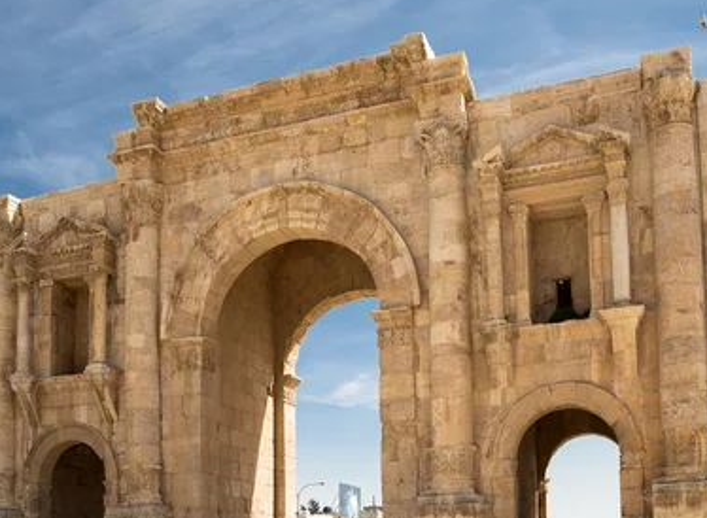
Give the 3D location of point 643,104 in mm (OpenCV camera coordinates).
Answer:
(4496, -2390, 18332)

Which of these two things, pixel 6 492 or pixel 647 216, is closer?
pixel 647 216

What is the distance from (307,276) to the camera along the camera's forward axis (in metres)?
25.2

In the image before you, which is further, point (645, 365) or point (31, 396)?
point (31, 396)

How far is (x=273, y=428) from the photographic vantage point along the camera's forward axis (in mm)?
25099

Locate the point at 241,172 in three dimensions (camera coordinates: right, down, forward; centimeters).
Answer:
(-209, -159, 2172)

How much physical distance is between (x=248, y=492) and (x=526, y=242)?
27.2 feet

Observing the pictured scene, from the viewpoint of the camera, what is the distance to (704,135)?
1808cm

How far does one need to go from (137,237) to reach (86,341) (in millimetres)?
3028

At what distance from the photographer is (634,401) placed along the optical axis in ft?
57.8

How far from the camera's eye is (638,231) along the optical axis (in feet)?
59.7

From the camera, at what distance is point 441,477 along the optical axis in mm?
18288

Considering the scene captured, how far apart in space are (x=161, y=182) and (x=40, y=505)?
666cm

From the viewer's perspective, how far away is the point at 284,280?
2541 centimetres

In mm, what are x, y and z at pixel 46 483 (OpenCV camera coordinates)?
(-5976, 4357, 22736)

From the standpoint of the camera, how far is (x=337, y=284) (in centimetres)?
2494

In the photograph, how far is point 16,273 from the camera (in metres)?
23.1

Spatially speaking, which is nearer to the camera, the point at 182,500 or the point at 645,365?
the point at 645,365

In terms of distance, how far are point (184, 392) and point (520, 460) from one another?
617cm

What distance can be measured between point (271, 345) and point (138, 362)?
4326 millimetres

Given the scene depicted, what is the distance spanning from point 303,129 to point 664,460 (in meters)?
8.42
